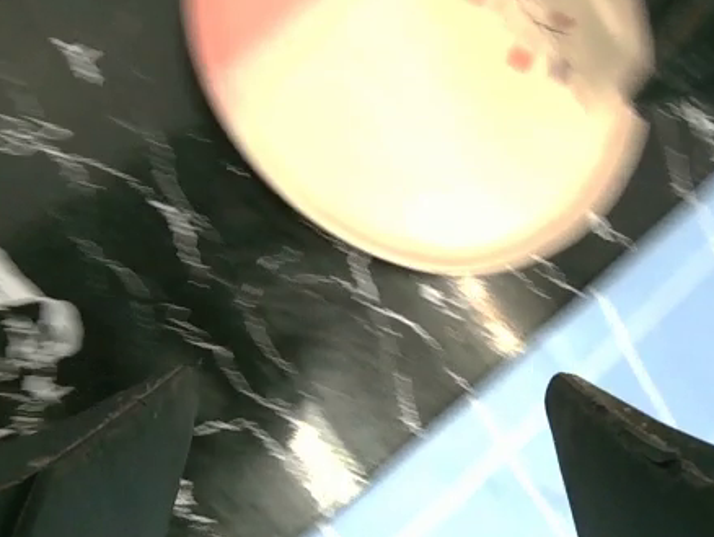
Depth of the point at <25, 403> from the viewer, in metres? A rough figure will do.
0.22 metres
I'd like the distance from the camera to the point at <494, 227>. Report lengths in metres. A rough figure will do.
0.28 metres
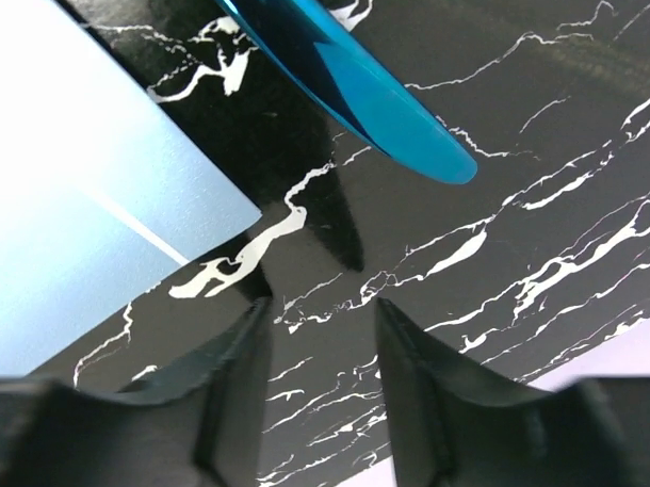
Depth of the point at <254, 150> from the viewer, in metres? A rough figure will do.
0.11 metres
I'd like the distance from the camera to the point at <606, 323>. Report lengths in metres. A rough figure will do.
0.23 metres
